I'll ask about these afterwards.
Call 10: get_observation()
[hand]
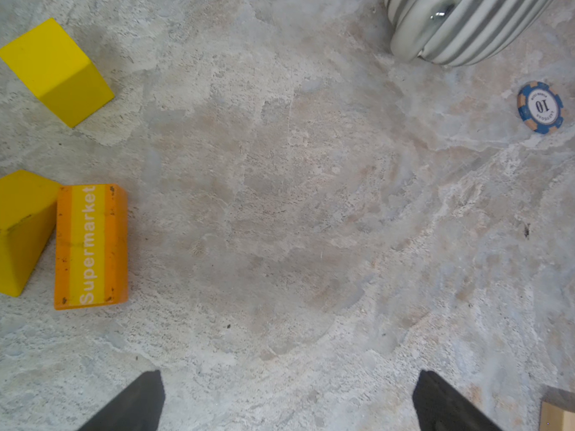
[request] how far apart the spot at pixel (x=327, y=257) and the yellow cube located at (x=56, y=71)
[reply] 16.9 cm
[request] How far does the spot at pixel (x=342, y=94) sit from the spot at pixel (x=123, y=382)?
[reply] 21.0 cm
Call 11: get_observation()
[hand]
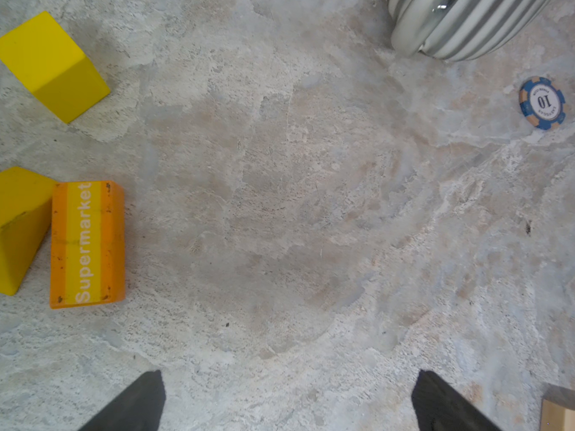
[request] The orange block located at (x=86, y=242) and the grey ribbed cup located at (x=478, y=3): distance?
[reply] 23.2 cm
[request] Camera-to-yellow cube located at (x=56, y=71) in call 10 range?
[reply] 14.3 cm
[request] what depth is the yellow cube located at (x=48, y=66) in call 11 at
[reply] 14.0 cm
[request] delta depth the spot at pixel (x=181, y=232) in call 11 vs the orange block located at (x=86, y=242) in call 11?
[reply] 2.2 cm
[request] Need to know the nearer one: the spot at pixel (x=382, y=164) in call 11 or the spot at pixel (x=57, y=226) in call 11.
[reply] the spot at pixel (x=57, y=226) in call 11
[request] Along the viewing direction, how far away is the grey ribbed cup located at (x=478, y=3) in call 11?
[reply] 15.2 cm
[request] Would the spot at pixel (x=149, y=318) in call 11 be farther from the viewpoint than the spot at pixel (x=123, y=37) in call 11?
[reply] no
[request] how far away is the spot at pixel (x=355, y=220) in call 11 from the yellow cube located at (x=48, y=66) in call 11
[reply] 18.0 cm
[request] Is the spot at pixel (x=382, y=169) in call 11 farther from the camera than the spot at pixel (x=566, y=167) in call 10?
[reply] no
